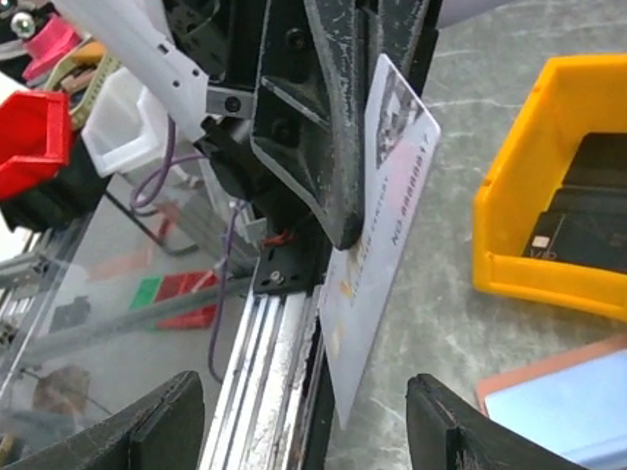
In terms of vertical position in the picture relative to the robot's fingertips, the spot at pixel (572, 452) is further down.
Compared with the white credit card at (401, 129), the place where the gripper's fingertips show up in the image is lower.
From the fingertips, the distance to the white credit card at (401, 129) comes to 6 cm.
